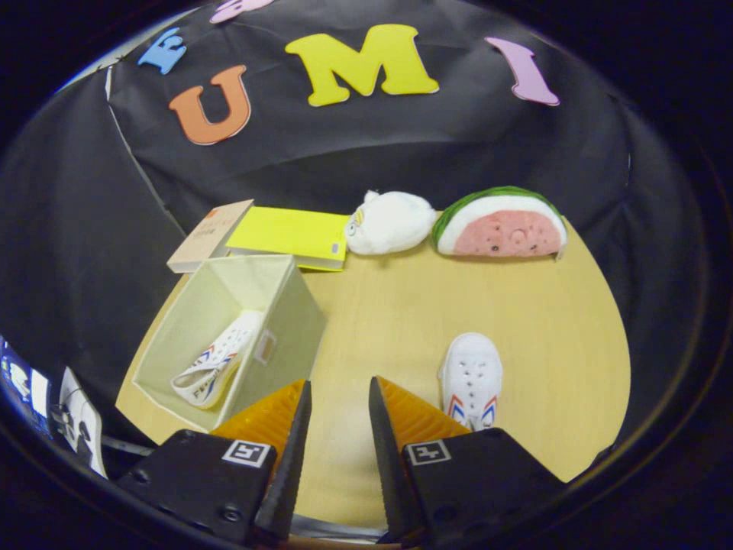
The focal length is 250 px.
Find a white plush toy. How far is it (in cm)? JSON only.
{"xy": [389, 222], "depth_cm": 46.4}
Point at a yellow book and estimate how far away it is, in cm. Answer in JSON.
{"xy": [293, 235], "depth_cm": 52.2}
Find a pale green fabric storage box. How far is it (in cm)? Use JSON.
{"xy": [293, 321], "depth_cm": 33.0}
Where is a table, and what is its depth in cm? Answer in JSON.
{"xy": [396, 305], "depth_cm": 44.0}
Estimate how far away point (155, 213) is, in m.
0.776
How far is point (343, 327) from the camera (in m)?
0.431
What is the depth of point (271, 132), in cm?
58.0
